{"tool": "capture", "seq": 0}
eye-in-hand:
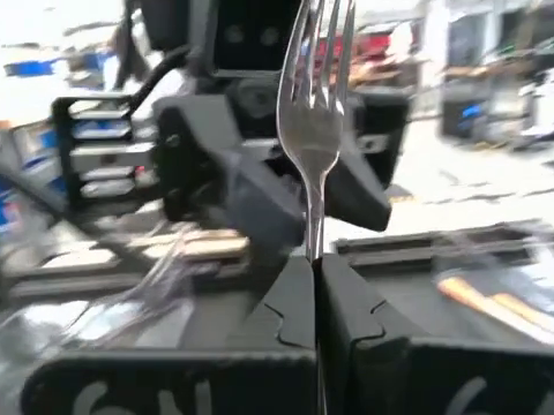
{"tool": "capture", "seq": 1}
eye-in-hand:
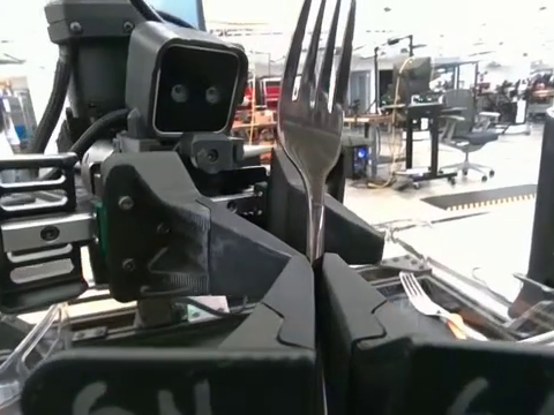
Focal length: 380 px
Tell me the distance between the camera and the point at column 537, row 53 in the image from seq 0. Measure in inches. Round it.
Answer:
158 in.
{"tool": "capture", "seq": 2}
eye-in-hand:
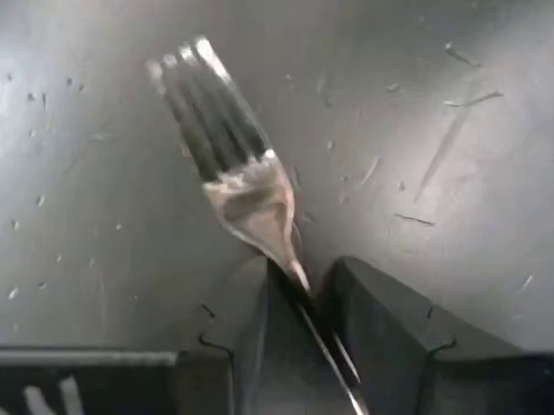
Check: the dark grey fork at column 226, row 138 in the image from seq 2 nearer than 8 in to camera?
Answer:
Yes.
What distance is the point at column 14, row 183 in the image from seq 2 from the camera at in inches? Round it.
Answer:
4 in.
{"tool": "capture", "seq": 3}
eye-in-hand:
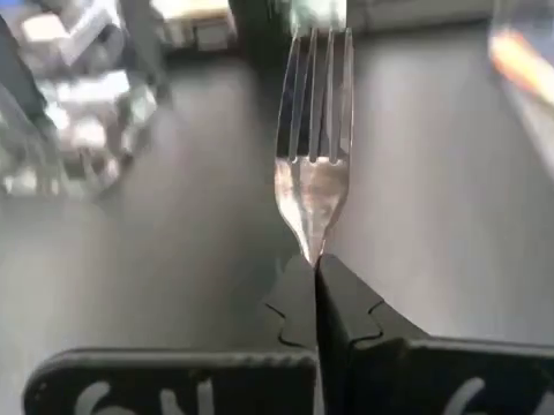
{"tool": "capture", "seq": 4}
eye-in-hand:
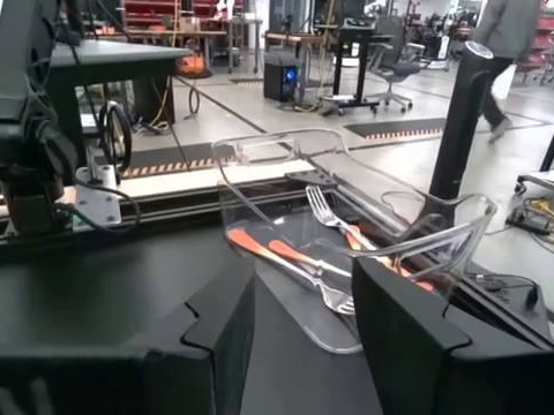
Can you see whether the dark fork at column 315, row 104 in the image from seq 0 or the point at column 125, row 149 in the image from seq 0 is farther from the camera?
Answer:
The point at column 125, row 149 in the image from seq 0.
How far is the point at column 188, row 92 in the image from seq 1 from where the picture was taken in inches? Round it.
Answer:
7 in.
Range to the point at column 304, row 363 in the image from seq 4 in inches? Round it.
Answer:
11 in.
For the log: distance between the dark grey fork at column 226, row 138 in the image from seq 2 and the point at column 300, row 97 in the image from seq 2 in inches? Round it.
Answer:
1 in.
